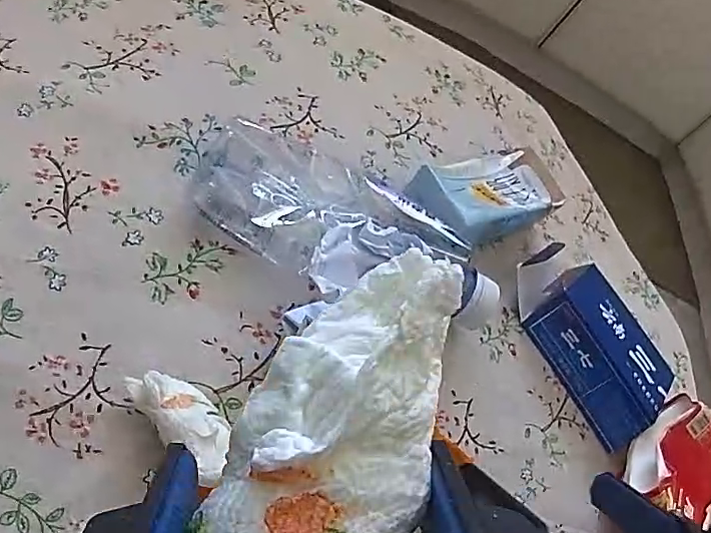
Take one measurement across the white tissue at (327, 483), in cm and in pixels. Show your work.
Physical span ~ 3.7 cm
Opposite edges: (231, 444), (415, 520)
Span in pixels = sqrt((415 - 231)**2 + (520 - 444)**2) = 199 px
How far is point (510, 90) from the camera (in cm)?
51.3
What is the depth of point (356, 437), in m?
0.11
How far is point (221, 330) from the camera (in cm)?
30.0
